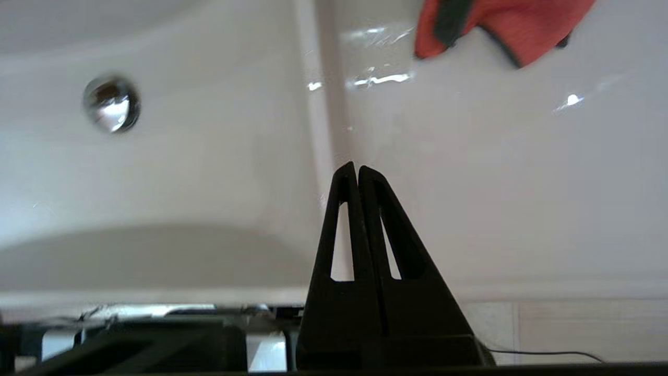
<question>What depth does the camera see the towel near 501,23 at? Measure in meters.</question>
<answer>0.25 meters</answer>
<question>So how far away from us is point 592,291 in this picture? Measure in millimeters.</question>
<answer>287 millimeters</answer>
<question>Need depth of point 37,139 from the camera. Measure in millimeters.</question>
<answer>478 millimeters</answer>
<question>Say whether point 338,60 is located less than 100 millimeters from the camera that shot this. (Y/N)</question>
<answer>N</answer>
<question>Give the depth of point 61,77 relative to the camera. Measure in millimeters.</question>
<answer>457 millimeters</answer>
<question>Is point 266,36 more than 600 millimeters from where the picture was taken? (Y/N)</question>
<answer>N</answer>
